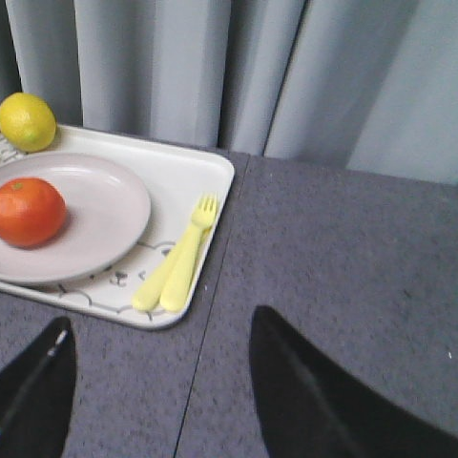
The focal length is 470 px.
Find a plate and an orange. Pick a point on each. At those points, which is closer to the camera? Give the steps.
Plate: at (107, 199), depth ≈ 52.8 cm
Orange: at (26, 209), depth ≈ 43.3 cm
Comparison: 43.3 < 52.8
Answer: orange
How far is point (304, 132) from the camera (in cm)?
56.5
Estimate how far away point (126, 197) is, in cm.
52.9
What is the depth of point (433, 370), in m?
0.366
